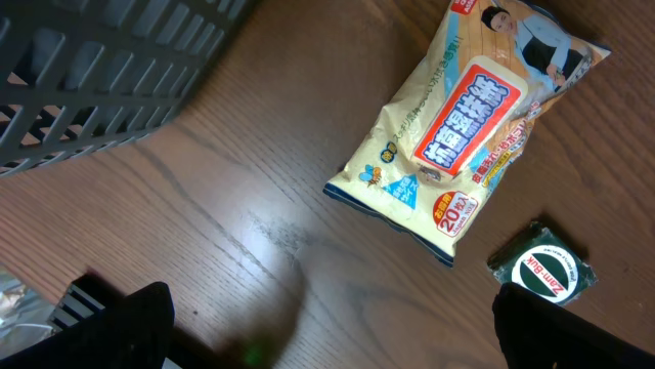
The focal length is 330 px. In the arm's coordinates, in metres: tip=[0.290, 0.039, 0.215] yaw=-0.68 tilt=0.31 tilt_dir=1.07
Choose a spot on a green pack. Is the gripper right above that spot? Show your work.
Green pack: at (535, 262)
Where the gripper would land: (340, 190)
Error right in the picture ~ 0.174 m
Error up in the picture ~ -0.061 m
Picture right, in the arm's axes = (cos(yaw), sin(yaw)) = (cos(-0.68), sin(-0.68)) = (0.778, -0.629)
Picture up, in the arm's axes = (-sin(yaw), cos(yaw)) = (0.629, 0.778)
Move = error right * picture right + error up * picture up = 0.174 * (0.778, -0.629) + (-0.061) * (0.629, 0.778) = (0.097, -0.157) m
Target = tip + move = (0.290, 0.039) + (0.097, -0.157) = (0.387, -0.118) m
Distance to move = sqrt(0.097**2 + (-0.157)**2) = 0.185 m
Lined up (within 0.02 m)? 0.185 >= 0.02, so no
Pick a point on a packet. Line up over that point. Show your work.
Packet: at (504, 63)
Where the gripper would land: (340, 190)
Error right in the picture ~ 0.118 m
Error up in the picture ~ 0.102 m
Picture right, in the arm's axes = (cos(yaw), sin(yaw)) = (cos(-0.68), sin(-0.68)) = (0.778, -0.629)
Picture up, in the arm's axes = (-sin(yaw), cos(yaw)) = (0.629, 0.778)
Move = error right * picture right + error up * picture up = 0.118 * (0.778, -0.629) + 0.102 * (0.629, 0.778) = (0.156, 0.005) m
Target = tip + move = (0.290, 0.039) + (0.156, 0.005) = (0.446, 0.044) m
Distance to move = sqrt(0.156**2 + 0.005**2) = 0.156 m
Lined up already (within 0.02 m)? 0.156 >= 0.02, so no
